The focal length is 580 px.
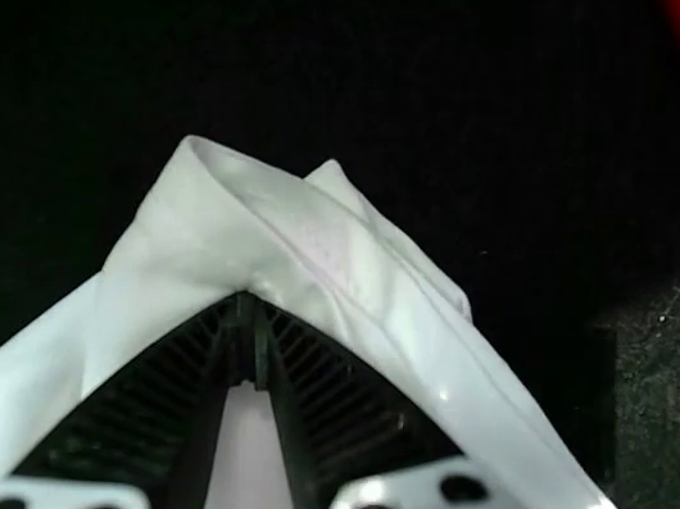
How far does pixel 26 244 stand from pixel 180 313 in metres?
0.039

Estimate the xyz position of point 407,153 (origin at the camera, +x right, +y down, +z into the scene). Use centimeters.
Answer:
(1.5, -2.2, 12.7)

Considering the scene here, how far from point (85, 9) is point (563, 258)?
11.5 cm

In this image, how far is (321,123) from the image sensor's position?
0.408ft

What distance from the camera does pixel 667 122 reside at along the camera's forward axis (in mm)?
132

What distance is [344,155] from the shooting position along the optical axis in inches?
4.94

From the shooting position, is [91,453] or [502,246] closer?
[91,453]

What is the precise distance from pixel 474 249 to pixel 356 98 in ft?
0.137

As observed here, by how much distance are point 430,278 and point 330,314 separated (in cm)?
2.6

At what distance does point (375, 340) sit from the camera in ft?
0.476

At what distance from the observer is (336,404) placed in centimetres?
11.3

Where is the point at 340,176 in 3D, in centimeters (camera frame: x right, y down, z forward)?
(0.0, -1.7, 12.6)

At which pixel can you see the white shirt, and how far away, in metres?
(291, 236), 0.142 metres

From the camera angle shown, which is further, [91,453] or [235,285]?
[235,285]

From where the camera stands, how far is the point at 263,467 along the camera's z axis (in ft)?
0.477

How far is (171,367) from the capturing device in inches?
4.68

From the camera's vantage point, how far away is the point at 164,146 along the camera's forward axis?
12.2 centimetres
